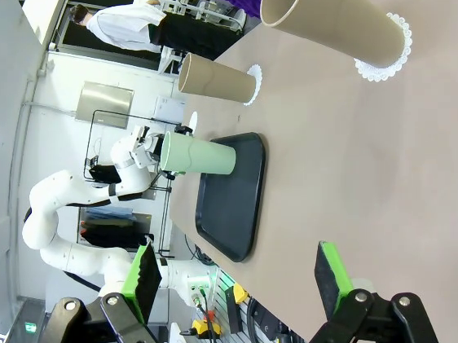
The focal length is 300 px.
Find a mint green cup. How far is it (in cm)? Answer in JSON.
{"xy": [184, 152], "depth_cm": 61.0}
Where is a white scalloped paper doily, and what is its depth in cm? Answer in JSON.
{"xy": [374, 74], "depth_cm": 33.0}
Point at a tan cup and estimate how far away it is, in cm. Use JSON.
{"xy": [307, 2], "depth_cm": 22.5}
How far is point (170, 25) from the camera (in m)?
2.28
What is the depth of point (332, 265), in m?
0.11
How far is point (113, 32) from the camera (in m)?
2.29
